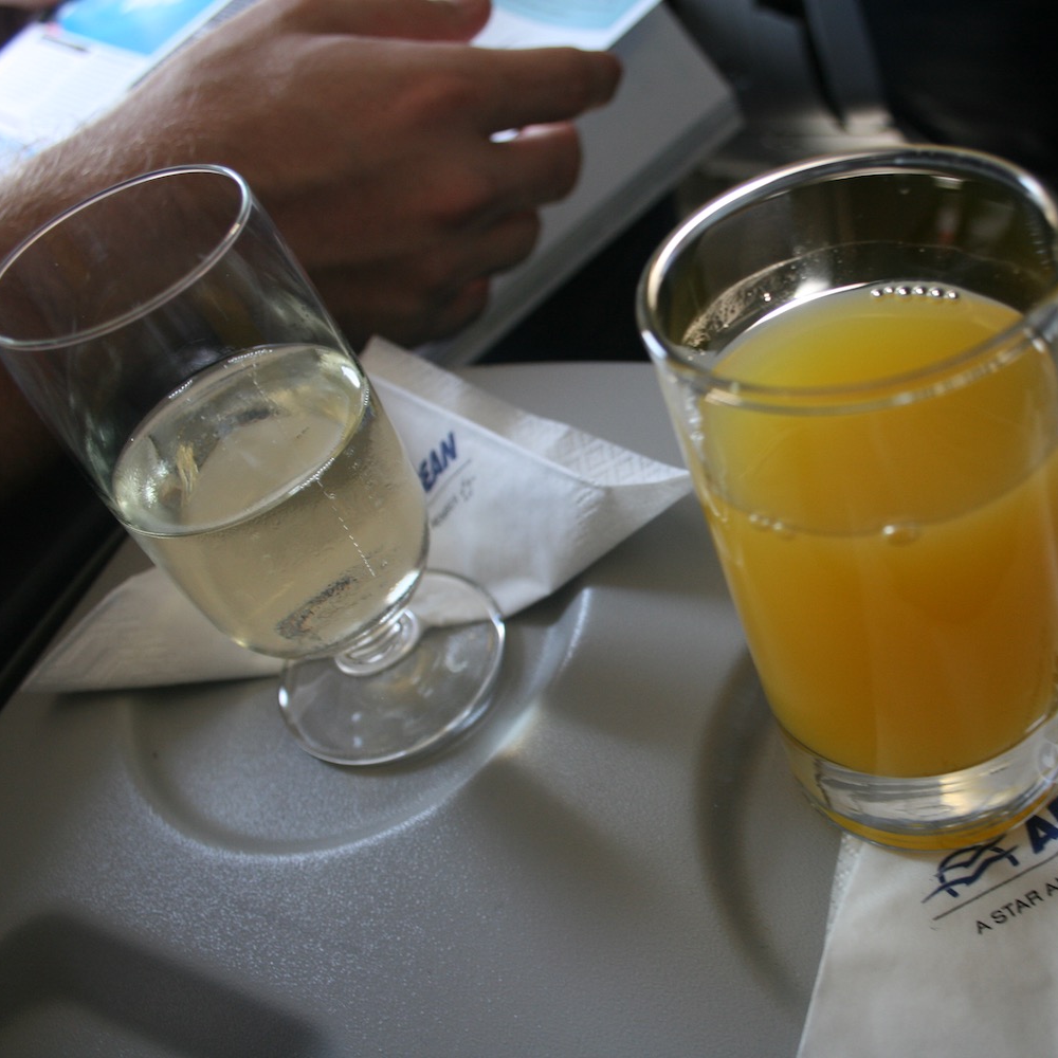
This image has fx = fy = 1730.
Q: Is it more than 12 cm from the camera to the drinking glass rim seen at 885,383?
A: yes
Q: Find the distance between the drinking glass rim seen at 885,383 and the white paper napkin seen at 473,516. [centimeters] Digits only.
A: 14.8
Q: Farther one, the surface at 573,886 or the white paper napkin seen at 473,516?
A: white paper napkin seen at 473,516
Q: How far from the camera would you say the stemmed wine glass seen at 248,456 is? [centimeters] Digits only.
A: 31.0
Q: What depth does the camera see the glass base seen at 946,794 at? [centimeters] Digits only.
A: 28.0
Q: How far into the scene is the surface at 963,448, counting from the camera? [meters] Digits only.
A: 0.241
